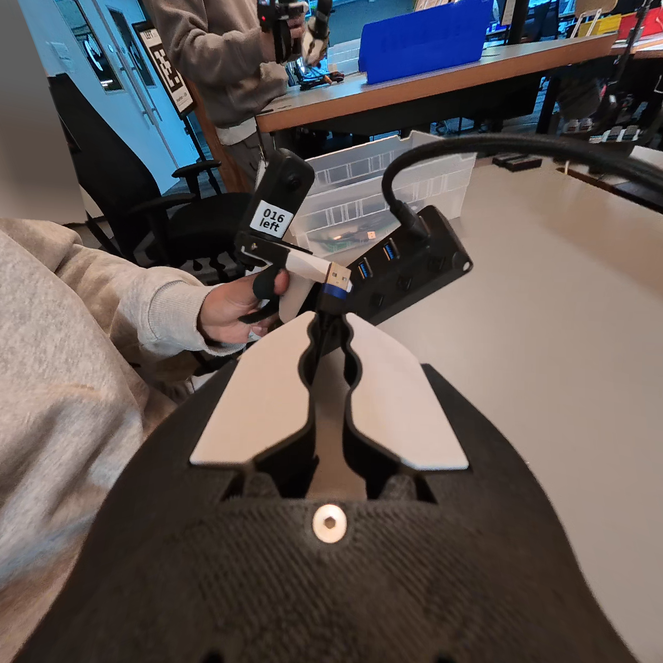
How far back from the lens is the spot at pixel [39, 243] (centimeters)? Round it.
30
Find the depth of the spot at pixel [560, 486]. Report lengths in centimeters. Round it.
19
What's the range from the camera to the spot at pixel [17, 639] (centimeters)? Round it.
18
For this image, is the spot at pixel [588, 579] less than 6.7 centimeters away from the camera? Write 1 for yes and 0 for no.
0
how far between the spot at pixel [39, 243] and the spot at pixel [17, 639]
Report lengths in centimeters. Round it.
34
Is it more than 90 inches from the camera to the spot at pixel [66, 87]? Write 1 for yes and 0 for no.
0
